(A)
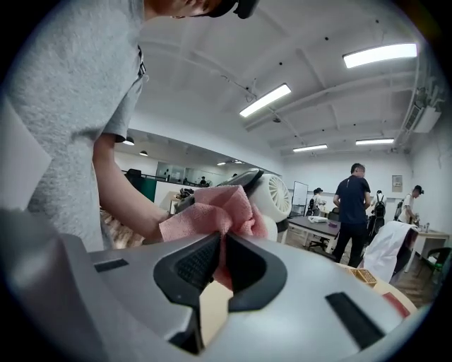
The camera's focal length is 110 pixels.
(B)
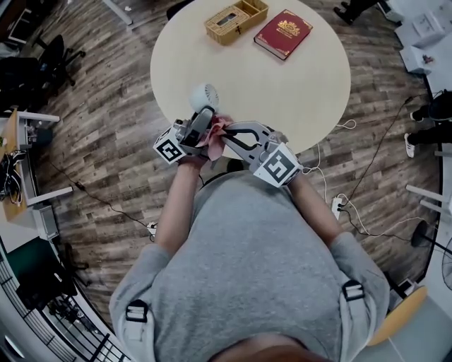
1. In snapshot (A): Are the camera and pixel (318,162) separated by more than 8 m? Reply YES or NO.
NO
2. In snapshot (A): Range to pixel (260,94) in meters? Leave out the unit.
2.30
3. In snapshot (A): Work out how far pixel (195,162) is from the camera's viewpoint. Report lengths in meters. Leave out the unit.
4.65
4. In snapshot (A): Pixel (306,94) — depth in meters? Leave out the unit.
1.84
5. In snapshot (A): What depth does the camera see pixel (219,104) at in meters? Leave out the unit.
2.98
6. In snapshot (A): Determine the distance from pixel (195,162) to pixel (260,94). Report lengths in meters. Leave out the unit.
3.59
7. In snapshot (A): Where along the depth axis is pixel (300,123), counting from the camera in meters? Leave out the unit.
2.81
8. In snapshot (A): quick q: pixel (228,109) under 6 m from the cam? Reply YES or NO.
YES
